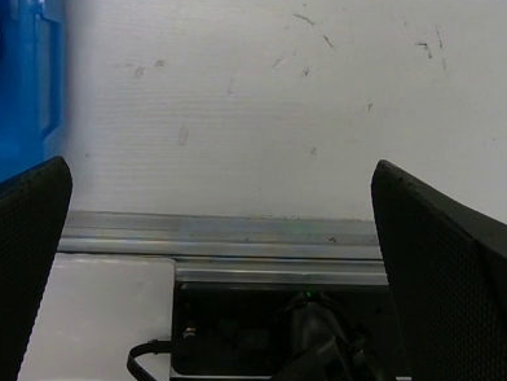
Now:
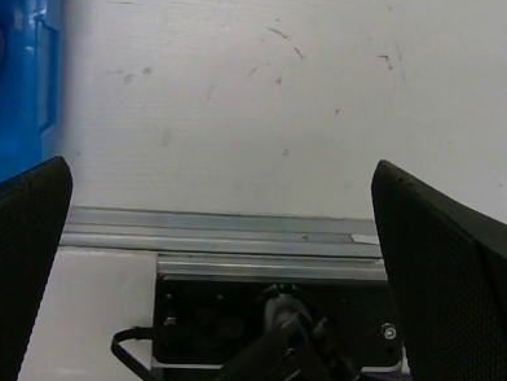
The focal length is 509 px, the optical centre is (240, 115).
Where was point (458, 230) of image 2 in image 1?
on the gripper
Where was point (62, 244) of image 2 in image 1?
[71, 249]
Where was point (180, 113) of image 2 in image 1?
[197, 109]
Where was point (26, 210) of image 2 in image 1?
on the gripper
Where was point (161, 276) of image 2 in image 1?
[179, 284]
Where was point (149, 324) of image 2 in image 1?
[167, 337]
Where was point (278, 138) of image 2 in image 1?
[305, 135]
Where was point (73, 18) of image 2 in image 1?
[76, 6]
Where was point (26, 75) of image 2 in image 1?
[25, 75]
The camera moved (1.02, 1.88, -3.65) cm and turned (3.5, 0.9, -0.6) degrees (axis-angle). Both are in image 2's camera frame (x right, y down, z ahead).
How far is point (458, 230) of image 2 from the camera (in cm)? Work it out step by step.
In image 1: it moves with the camera, so can't triangulate
Estimated depth ~ 9.2 cm
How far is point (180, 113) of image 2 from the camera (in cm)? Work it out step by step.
In image 1: (197, 109)
Lens distortion: small
With the camera's turn undone = (197, 109) rotated by (-3.5, -0.9, 0.6) degrees = (189, 140)
Parallax in y = 140 - 113 = 27 px
Pixels from centre = 140 - 115 = 25 px
Depth = (focal length * move down - pixels from centre * move ahead) / parallax = (509 * 1.88 - 25 * (-3.65)) / 27 = (956.92 - (-91.25)) / 27 = 1048.17 / 27 = 38.8 cm
